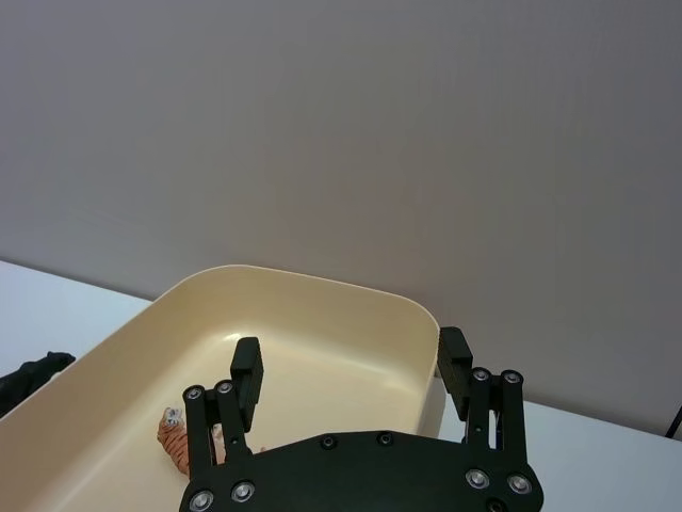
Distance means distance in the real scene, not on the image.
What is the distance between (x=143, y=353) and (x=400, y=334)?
226mm

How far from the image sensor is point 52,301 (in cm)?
50.5

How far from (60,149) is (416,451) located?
48.2cm

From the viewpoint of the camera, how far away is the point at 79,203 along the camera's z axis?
1.534 feet

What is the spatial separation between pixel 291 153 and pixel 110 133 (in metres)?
0.196

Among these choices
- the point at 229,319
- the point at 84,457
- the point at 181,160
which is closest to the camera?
the point at 84,457

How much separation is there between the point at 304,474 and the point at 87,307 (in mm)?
490

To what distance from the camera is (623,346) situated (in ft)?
1.030

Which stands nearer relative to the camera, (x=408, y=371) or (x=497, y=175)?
(x=497, y=175)

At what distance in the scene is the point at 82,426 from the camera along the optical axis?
12.52 inches

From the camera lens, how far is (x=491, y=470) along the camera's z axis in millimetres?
104

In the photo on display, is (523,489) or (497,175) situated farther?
(497,175)

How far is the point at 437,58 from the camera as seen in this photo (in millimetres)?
270

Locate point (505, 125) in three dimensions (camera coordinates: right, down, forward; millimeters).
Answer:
(107, -86, 274)

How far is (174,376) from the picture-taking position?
1.280ft

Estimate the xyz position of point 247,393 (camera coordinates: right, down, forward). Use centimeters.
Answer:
(-3.5, 5.0, 15.3)

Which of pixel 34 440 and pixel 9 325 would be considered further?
pixel 9 325

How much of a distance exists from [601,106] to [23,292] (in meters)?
0.631

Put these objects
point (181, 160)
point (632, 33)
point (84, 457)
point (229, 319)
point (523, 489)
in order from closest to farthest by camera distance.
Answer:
point (523, 489) < point (632, 33) < point (84, 457) < point (181, 160) < point (229, 319)

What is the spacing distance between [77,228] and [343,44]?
39.2 centimetres

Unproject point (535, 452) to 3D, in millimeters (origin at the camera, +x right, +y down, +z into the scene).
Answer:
(150, 153, 323)

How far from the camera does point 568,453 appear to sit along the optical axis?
1.053 ft

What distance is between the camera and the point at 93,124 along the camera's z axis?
0.402 meters
